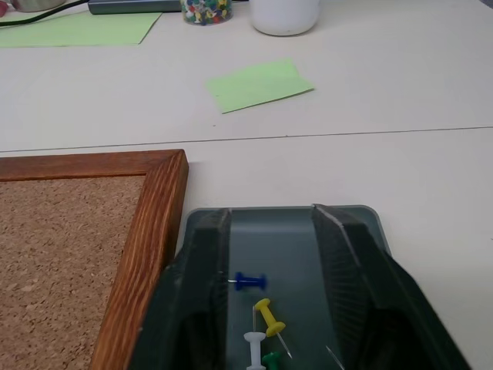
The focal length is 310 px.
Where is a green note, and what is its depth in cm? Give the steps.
Pixel: (256, 85)
Edges: (213, 95), (298, 74)
Apparent size = sqrt((298 - 213)**2 + (95 - 74)**2) = 88 px
Actual size ~ 7.7 cm
Distance from the camera = focal length * actual size / apparent size = 310 * 7.7 / 88 = 27.1 cm
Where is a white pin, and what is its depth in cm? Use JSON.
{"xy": [254, 338], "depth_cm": 11.7}
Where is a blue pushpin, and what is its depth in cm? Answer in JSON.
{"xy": [242, 281], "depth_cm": 13.3}
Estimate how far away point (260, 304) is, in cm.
12.5
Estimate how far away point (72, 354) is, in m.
0.111
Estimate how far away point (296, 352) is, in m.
0.116
